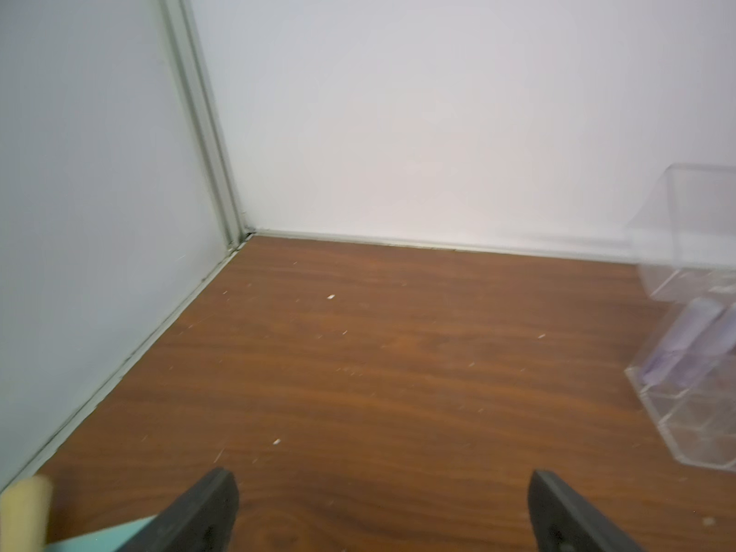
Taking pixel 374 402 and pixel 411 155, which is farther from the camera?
pixel 411 155

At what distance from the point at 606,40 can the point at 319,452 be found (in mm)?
499

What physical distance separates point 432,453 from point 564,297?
0.926 ft

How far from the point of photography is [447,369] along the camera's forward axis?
0.981 ft

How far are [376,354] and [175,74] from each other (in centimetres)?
40.6

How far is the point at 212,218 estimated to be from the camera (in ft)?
1.596

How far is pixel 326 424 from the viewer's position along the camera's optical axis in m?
0.252

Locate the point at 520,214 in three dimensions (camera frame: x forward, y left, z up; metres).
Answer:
(0.470, -0.232, 0.084)

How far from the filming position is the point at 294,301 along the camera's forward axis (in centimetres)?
38.5

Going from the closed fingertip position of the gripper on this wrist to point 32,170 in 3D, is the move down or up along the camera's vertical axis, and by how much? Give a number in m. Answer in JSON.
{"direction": "up", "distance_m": 0.137}

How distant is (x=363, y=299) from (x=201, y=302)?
19.8cm

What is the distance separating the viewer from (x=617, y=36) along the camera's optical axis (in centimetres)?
35.5

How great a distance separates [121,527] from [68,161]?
0.287m

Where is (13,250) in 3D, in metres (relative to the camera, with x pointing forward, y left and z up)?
(0.254, 0.277, 0.018)

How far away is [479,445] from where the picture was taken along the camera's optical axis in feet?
0.774

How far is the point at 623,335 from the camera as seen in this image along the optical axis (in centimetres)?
33.8

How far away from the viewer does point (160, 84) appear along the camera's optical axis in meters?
0.391

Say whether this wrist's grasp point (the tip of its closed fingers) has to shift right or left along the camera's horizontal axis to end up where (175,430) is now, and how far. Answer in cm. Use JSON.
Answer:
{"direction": "left", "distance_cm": 15.9}

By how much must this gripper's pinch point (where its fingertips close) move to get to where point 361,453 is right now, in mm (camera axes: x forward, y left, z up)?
(141, 8, -72)

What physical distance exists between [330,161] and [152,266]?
27.0 centimetres

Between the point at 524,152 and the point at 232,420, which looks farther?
the point at 524,152

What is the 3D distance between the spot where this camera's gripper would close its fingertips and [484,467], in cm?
17.5

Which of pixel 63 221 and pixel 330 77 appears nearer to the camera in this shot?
pixel 63 221

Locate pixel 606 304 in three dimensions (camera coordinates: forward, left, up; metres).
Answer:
(0.383, -0.304, -0.035)

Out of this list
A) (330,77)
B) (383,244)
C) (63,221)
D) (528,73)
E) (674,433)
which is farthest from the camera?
(383,244)

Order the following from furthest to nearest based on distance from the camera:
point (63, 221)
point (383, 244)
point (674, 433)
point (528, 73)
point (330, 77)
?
point (383, 244), point (330, 77), point (528, 73), point (63, 221), point (674, 433)

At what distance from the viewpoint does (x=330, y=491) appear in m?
0.210
